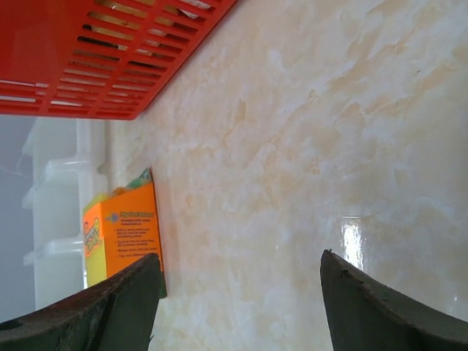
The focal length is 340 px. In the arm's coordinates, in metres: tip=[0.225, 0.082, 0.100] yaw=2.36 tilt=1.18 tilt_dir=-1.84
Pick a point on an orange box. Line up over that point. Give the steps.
Orange box: at (121, 225)
Where the gripper would land: (358, 253)
Error right in the image ≈ -0.263 m
Error up in the image ≈ 0.021 m
Image right, in the arm's axes = (cos(yaw), sin(yaw)) = (cos(2.36), sin(2.36)) = (-0.710, 0.704)
Image up, in the arm's axes = (-sin(yaw), cos(yaw)) = (-0.704, -0.710)
Move = error right * image right + error up * image up = -0.263 * (-0.710, 0.704) + 0.021 * (-0.704, -0.710) = (0.172, -0.200) m
New position = tip + move = (0.225, 0.082) + (0.172, -0.200) = (0.397, -0.118) m
Length of the move = sqrt(0.172^2 + (-0.200)^2) = 0.264 m
Already lined up (within 0.02 m)? 0.264 >= 0.02, so no
